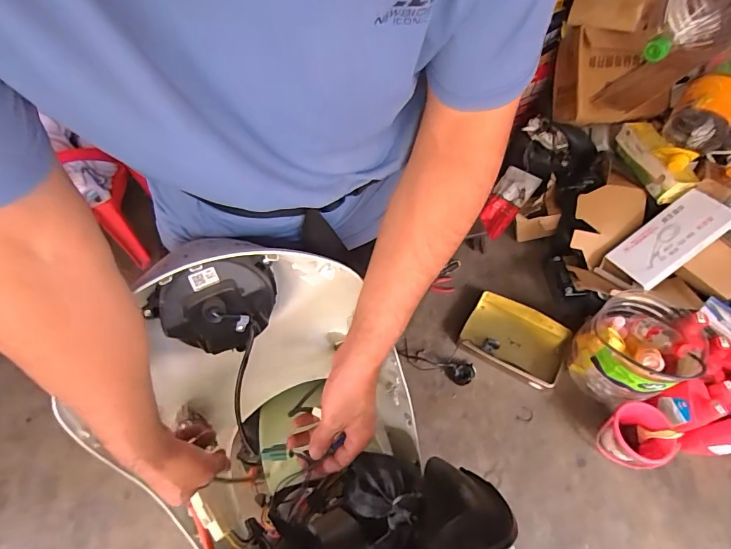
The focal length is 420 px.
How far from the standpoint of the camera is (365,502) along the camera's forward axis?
435mm

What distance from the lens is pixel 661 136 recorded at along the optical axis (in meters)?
1.37

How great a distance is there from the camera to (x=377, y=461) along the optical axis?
454mm

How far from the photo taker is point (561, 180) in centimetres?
150.1

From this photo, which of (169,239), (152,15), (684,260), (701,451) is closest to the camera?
(152,15)

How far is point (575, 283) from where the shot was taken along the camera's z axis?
1.38m

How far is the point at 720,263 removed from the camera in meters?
1.29

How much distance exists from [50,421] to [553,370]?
1.65 m

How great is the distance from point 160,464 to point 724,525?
158.1 centimetres

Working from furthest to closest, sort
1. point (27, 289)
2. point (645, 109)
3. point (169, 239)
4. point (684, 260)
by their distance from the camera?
point (645, 109) → point (684, 260) → point (169, 239) → point (27, 289)

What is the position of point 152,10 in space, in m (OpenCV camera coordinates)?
(-0.101, -0.125, 0.198)

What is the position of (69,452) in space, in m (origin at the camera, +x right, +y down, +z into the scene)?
(-0.913, 0.550, 1.290)

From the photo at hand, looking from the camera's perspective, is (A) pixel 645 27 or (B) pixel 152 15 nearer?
(B) pixel 152 15

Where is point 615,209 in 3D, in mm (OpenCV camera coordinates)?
(816, -211, 1362)

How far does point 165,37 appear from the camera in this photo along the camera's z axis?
0.683ft

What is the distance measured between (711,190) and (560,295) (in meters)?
0.53

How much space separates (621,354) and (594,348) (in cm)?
7.0

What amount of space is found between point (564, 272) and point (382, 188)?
1.15 meters

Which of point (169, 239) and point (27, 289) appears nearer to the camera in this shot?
point (27, 289)

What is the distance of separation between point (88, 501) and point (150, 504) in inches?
6.89

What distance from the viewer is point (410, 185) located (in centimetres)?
40.1

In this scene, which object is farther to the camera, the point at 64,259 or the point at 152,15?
the point at 64,259

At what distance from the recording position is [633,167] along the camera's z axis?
139.6 cm
